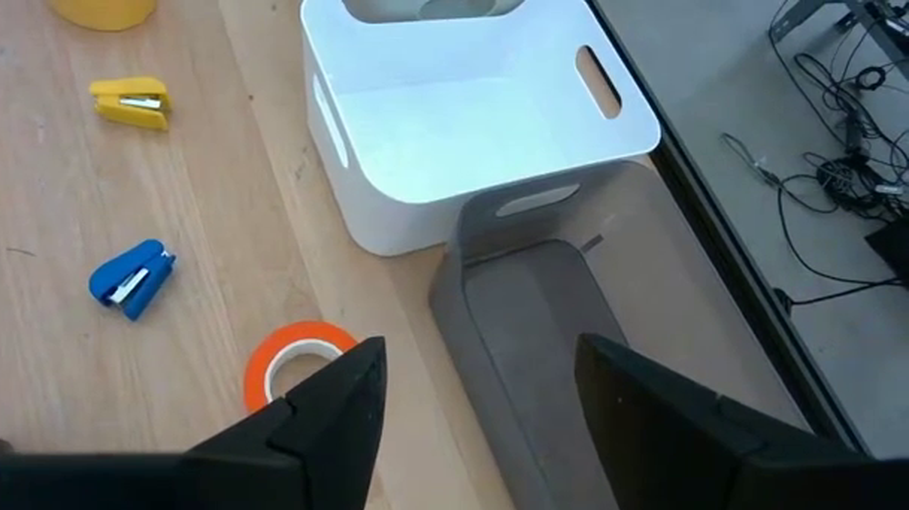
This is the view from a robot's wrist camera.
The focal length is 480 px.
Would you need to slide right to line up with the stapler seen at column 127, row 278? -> No.
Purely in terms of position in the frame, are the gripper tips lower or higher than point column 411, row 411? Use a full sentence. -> The gripper tips are higher in the frame.
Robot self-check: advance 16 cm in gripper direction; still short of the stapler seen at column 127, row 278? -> No.
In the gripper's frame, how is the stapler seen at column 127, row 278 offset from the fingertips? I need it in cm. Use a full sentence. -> In the end effector's own frame, reaching the stapler seen at column 127, row 278 takes a move of 16.2 cm left, 3.1 cm down and 12.5 cm forward.
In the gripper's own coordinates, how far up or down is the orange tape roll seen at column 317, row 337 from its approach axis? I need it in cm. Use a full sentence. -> The gripper's vertical error to the orange tape roll seen at column 317, row 337, expressed in its own frame, is 6.2 cm down.
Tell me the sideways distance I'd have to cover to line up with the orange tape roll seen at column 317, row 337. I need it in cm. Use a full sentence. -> Laterally, the orange tape roll seen at column 317, row 337 lies away from the gripper tips by 7.0 cm left.
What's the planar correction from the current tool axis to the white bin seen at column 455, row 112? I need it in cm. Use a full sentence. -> In the gripper's frame, pointing the fingers straight at the white bin seen at column 455, row 112 calls for a shift of 0.6 cm right and 4.0 cm up.
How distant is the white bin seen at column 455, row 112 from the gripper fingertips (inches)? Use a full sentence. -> The Euclidean distance from the gripper fingertips to the white bin seen at column 455, row 112 is 11.2 in.
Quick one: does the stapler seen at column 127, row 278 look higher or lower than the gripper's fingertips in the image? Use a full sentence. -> The stapler seen at column 127, row 278 is higher in the image.
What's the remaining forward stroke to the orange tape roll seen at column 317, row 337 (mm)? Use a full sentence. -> The orange tape roll seen at column 317, row 337 lies ahead of the gripper tips, along the gripper axis, by 122 mm.
